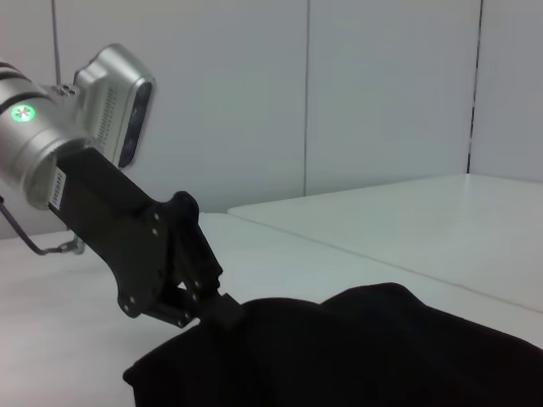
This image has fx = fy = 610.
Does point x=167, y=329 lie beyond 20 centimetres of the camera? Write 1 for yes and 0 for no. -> 1
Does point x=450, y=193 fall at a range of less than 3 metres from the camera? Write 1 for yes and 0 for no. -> 1
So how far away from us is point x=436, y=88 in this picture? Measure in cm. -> The camera is 114.7 centimetres from point x=436, y=88.
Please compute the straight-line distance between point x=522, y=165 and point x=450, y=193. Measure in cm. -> They're about 18.7 centimetres apart.
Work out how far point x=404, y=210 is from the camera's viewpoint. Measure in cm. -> That's 90.1 centimetres.
